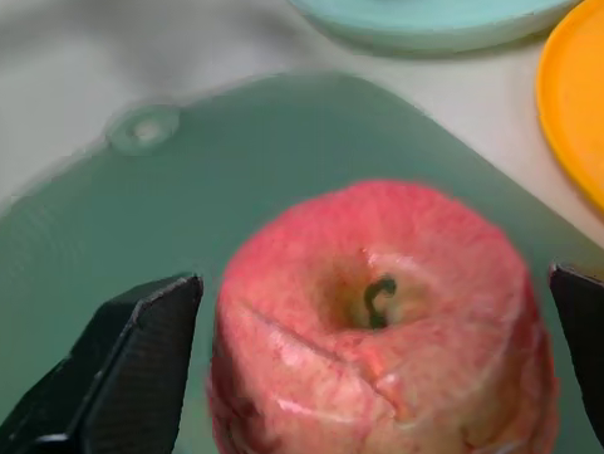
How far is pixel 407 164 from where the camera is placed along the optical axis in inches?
7.87

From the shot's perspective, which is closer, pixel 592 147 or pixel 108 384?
pixel 108 384

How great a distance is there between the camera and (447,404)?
0.226 ft

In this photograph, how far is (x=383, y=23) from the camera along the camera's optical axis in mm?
269

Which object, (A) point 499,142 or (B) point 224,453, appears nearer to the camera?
(B) point 224,453

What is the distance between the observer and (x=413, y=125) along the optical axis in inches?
8.42

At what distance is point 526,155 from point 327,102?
9.2cm

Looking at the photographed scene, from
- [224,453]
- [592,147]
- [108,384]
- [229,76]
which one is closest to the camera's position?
[108,384]

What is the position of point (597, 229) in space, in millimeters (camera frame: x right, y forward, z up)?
(104, 168, -1)

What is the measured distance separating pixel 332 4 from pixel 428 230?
23.2 cm

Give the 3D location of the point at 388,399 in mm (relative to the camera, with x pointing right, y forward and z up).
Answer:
(13, 70, -25)

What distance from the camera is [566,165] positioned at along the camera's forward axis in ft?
0.594

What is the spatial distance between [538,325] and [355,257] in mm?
34

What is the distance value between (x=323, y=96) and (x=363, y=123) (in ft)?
0.097

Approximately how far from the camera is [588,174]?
7.06 inches

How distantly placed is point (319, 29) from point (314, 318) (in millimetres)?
228

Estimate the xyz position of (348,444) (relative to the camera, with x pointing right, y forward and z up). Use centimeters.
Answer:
(0.7, 7.0, -3.2)

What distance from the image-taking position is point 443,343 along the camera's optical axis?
0.248 ft

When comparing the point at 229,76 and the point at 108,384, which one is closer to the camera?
the point at 108,384

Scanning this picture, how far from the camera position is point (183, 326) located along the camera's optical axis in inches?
3.38

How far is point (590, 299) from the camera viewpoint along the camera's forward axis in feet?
0.258

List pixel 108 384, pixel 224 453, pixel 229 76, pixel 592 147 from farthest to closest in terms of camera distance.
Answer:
pixel 229 76 > pixel 592 147 > pixel 224 453 > pixel 108 384
